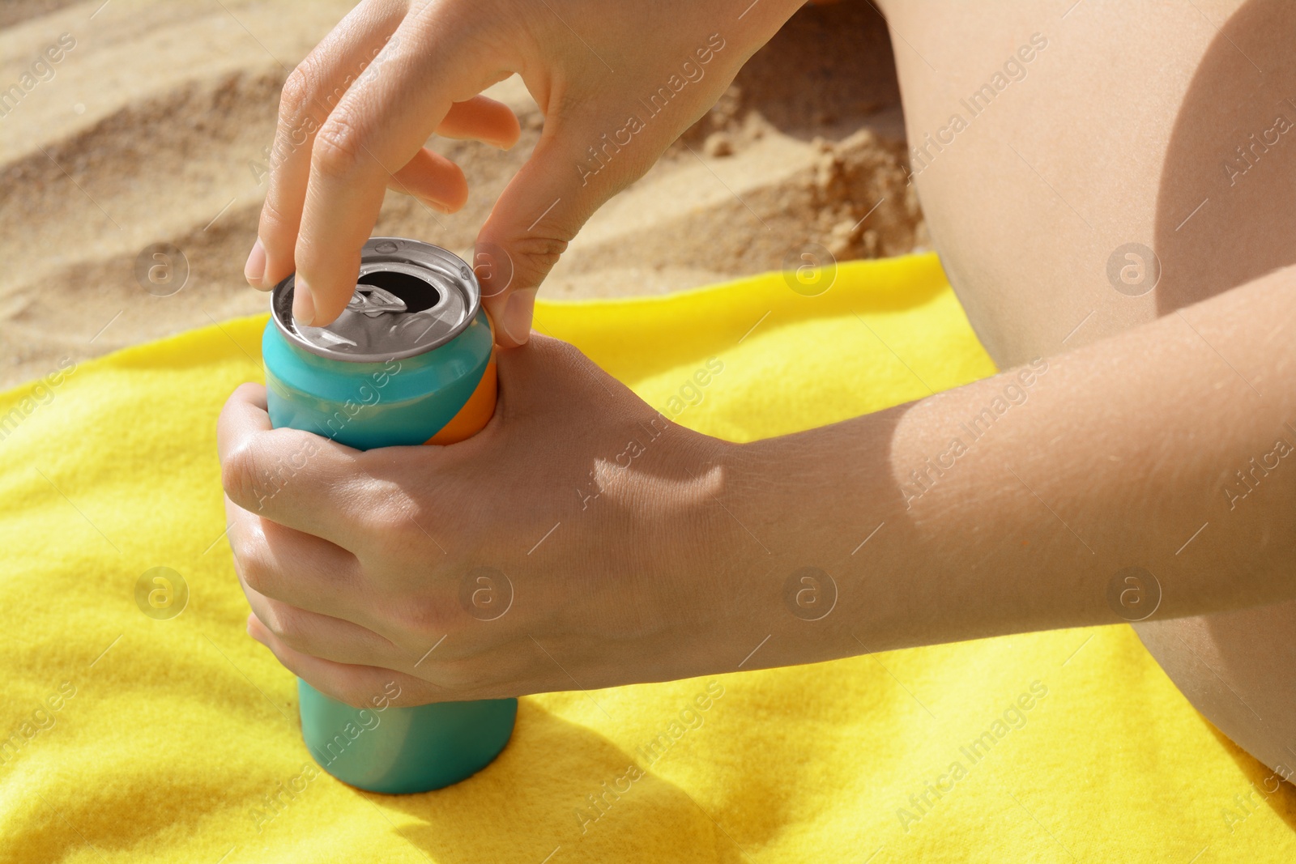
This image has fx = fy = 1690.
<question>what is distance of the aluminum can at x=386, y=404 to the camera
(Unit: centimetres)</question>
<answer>About 41.7 cm.</answer>
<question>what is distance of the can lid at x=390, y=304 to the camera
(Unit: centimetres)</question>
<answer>About 43.4 cm.</answer>
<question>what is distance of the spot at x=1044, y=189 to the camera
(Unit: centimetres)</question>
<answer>About 54.7 cm.</answer>
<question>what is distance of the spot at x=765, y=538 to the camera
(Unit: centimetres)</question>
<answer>About 41.7 cm.</answer>
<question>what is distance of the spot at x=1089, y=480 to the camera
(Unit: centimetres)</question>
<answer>About 39.3 cm.</answer>
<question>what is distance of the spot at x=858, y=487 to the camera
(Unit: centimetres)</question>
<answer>About 41.5 cm.</answer>
